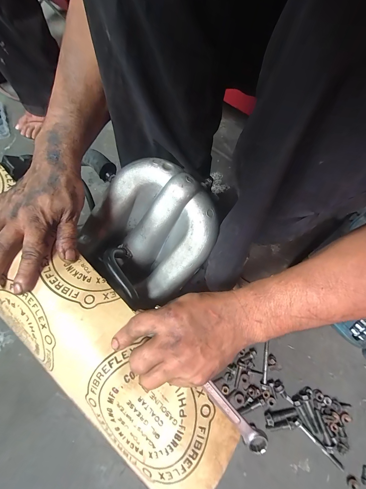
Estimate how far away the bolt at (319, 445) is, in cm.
36.2
